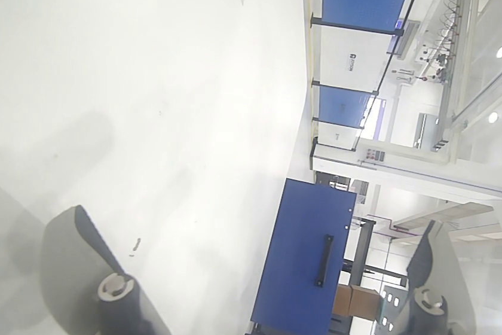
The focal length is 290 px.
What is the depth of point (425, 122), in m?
6.37
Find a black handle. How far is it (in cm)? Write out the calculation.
Position in the image: (329, 238)
Endpoints: (318, 286), (330, 234)
Apparent size = √((330 - 318)² + (286 - 234)²) = 53 px
Real size ≈ 14.0 cm
Distance from the camera = focal length × real size / apparent size = 290 × 14.0 / 53 = 76.6 cm
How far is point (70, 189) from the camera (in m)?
0.12
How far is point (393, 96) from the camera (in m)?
6.51
